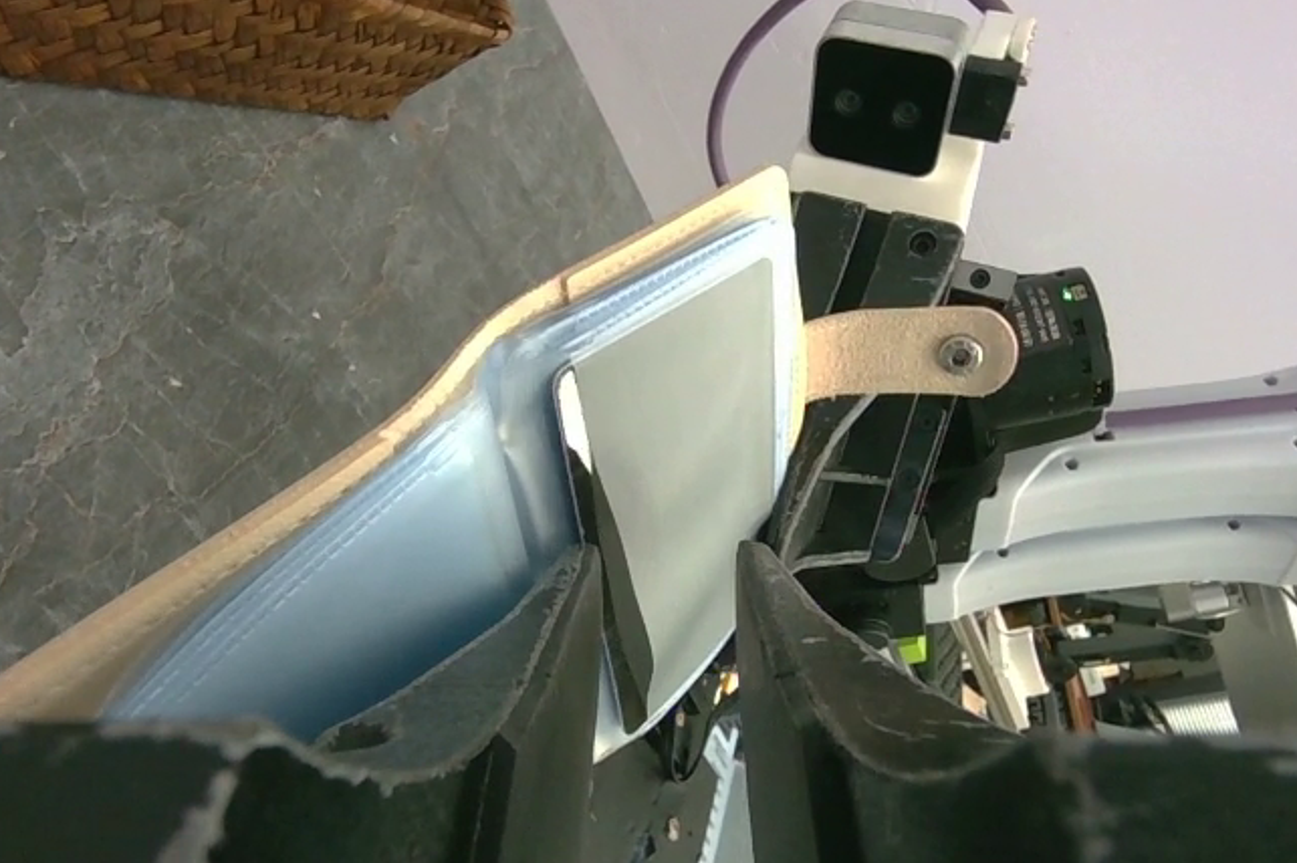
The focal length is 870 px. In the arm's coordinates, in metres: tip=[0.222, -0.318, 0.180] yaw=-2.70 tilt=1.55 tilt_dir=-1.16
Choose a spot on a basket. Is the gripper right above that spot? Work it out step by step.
Basket: at (321, 39)
Going straight down, the gripper lands at: (91, 739)
Gap right in the picture ~ -0.045 m (measured parallel to the ground, though from here the point appears right of the landing spot)
Gap up in the picture ~ 0.217 m
Picture right, in the arm's axes = (cos(yaw), sin(yaw)) = (cos(-2.70), sin(-2.70)) = (-0.904, -0.427)
Picture up, in the arm's axes = (-sin(yaw), cos(yaw)) = (0.427, -0.904)
Move = gap right * picture right + gap up * picture up = -0.045 * (-0.904, -0.427) + 0.217 * (0.427, -0.904) = (0.133, -0.177) m
Goal = tip + move = (0.222, -0.318) + (0.133, -0.177) = (0.355, -0.495) m
Length of the move = sqrt(0.133**2 + (-0.177)**2) = 0.221 m
Lined up (within 0.02 m)? 0.221 >= 0.02, so no
